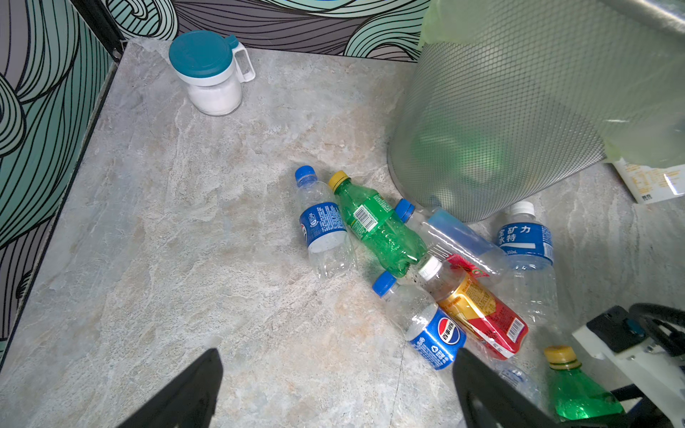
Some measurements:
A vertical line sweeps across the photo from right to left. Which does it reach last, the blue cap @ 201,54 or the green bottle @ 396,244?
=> the blue cap
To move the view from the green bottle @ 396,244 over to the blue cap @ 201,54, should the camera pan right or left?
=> left
